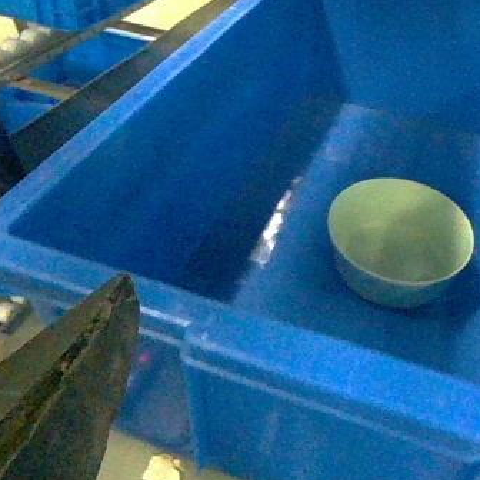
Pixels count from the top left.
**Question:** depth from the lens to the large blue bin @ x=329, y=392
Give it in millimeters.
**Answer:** It's roughly 204 mm from the lens.

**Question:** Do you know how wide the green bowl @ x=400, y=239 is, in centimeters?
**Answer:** Just about 12.0 cm.

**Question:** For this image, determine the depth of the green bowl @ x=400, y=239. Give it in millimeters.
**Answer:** It's about 525 mm away.

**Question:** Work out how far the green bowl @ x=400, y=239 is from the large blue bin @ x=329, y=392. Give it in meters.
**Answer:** 0.328 m or so.

